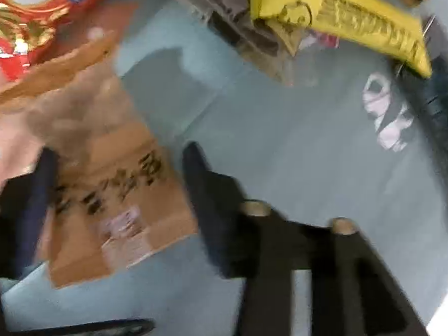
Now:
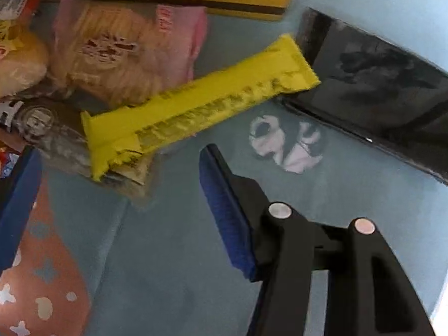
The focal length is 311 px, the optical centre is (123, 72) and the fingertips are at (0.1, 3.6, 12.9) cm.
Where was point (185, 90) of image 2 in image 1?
out of view
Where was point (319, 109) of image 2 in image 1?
[421, 101]
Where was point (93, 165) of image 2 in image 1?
[255, 2]
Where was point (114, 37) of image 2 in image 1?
out of view
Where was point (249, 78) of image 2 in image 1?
[404, 23]
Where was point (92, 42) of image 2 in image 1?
out of view
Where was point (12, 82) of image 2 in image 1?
out of view
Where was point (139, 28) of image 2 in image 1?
out of view
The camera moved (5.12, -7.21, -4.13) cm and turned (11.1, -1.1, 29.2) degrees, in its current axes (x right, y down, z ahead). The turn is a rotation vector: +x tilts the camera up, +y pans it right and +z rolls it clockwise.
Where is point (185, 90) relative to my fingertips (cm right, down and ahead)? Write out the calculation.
Same point in image 1: out of view, so can't triangulate
Estimated depth ≈ 15.3 cm
Right of the camera = (x − centre x) × depth / focal length = (185 − 123) × 15.3 / 311 = 3.1 cm
Down from the camera = (y − centre y) × depth / focal length = (90 − 72) × 15.3 / 311 = 0.9 cm
Offset = (right, down, depth) − fingertips = (3.1, 0.9, 15.3) − (0.1, 3.6, 12.9) = (3.0, -2.7, 2.4) cm
Between the fingers? no
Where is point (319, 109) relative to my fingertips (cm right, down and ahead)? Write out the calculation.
Same point in image 1: (421, 101)
Lens distortion: too large to triangulate
Estimated depth ≈ 15.7 cm
Right of the camera ≈ 11.7 cm
Down from the camera ≈ 2.2 cm
Offset = (right, down, depth) − fingertips = (11.7, 2.2, 15.7) − (0.1, 3.6, 12.9) = (11.6, -1.4, 2.8) cm
Between the fingers? no
